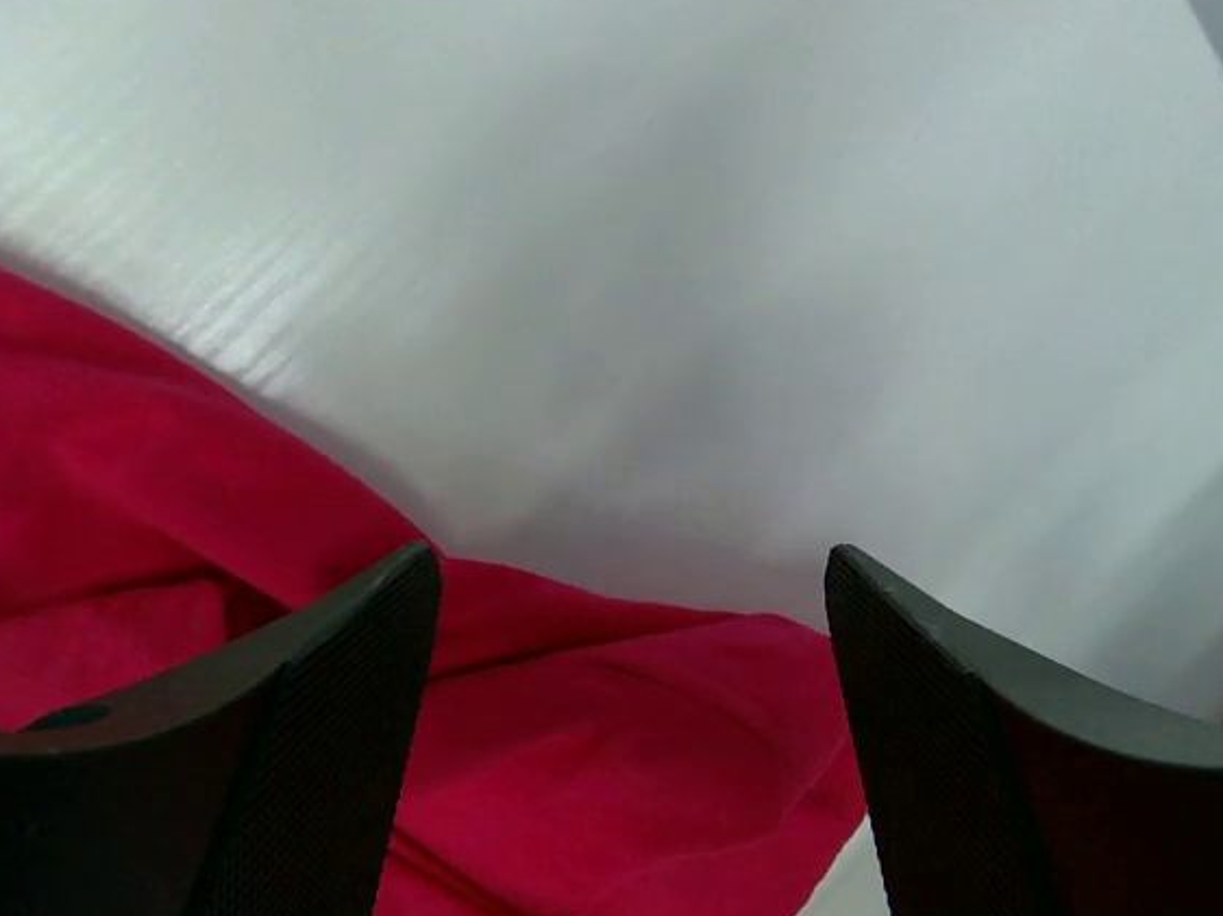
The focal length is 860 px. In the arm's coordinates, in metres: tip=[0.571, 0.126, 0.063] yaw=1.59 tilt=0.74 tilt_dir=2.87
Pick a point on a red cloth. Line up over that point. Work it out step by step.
Red cloth: pixel (632, 793)
Where the gripper would land: (583, 506)
Error right in the image ≈ 0.008 m
Error up in the image ≈ -0.061 m
Image right, in the arm's axes = (cos(yaw), sin(yaw)) = (cos(1.59), sin(1.59)) = (-0.019, 1.000)
Image up, in the arm's axes = (-sin(yaw), cos(yaw)) = (-1.000, -0.019)
Move = error right * image right + error up * image up = 0.008 * (-0.019, 1.000) + (-0.061) * (-1.000, -0.019) = (0.061, 0.009) m
Goal = tip + move = (0.571, 0.126) + (0.061, 0.009) = (0.632, 0.135) m
Length of the move = sqrt(0.061^2 + 0.009^2) = 0.062 m
Lined up before the move (within 0.02 m)? 0.062 >= 0.02, so no
